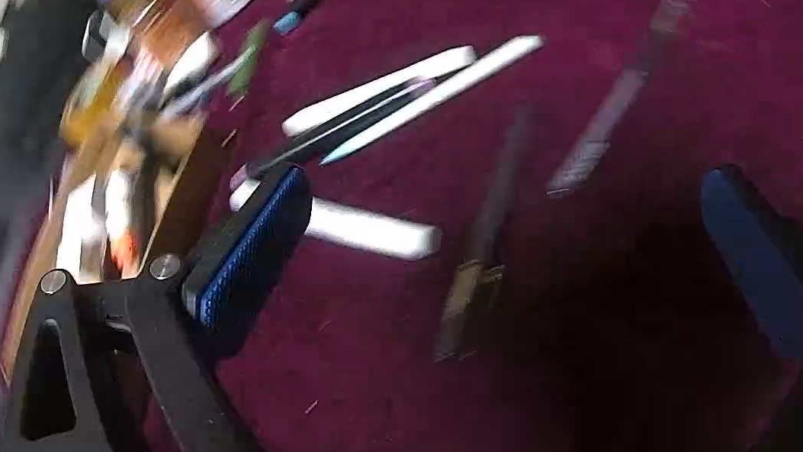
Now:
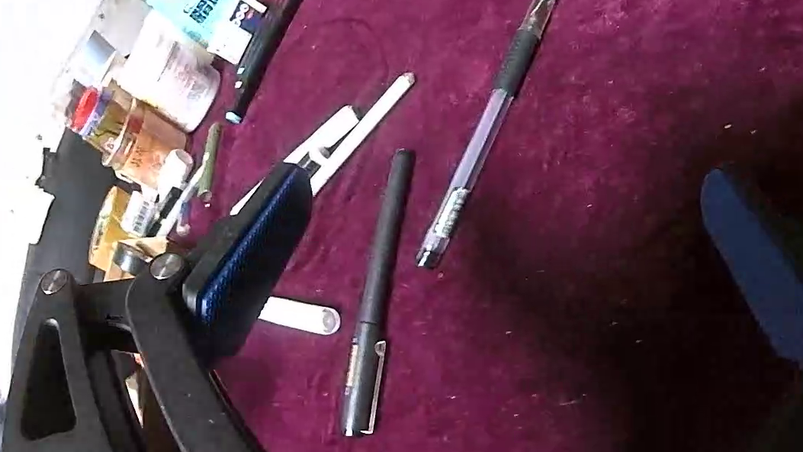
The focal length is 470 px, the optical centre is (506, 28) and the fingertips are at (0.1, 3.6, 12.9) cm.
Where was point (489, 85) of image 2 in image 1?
[616, 65]
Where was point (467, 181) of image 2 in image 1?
[605, 137]
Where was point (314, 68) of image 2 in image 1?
[404, 1]
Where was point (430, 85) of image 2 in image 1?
[551, 50]
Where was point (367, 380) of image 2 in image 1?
[476, 306]
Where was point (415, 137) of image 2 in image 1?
[536, 90]
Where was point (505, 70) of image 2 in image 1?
[640, 56]
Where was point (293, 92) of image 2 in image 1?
[373, 16]
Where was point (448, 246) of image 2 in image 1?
[577, 189]
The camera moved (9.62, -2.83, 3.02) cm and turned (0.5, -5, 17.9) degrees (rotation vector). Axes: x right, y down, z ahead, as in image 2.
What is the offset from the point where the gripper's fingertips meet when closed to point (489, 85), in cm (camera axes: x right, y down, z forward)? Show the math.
In image 1: (616, 65)
Lens distortion: small
Corrected for the turn = (616, 65) rotated by (-0.5, 5, -17.9) degrees = (667, 27)
Shift in x = 667 - 489 = 178 px
Pixels from centre = 667 - 506 = 161 px
Depth = (focal length · move right - pixels from centre · move ahead) / shift = (470 · 9.62 - 161 · 3.02) / 178 = (4521.4 - 486.22) / 178 = 4035.18 / 178 = 22.7 cm
Right of the camera = (x - centre x) · depth / focal length = (489 - 506) · 22.7 / 470 = -0.8 cm
Down from the camera = (y - centre y) · depth / focal length = (85 - 28) · 22.7 / 470 = 2.8 cm
From the fingertips = (right, down, depth) - fingertips = (-0.8, 2.8, 22.7) - (0.1, 3.6, 12.9) = (-0.9, -0.8, 9.8) cm
If I closed now, would that point be between the fingertips? no
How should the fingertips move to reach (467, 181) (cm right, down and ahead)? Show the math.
In image 1: (605, 137)
Lens distortion: small
Corrected for the turn = (605, 137) rotated by (-0.5, 5, -17.9) degrees = (679, 101)
Shift in x = 679 - 467 = 212 px
Pixels from centre = 679 - 506 = 173 px
Depth = (focal length · move right - pixels from centre · move ahead) / shift = (470 · 9.62 - 173 · 3.02) / 212 = (4521.4 - 522.46) / 212 = 3998.94 / 212 = 18.9 cm
Right of the camera ≈ -1.6 cm
Down from the camera ≈ 6.4 cm
From the fingertips = (right, down, depth) - fingertips = (-1.6, 6.4, 18.9) - (0.1, 3.6, 12.9) = (-1.7, 2.8, 6.0) cm
If I closed now, would that point be between the fingertips? no
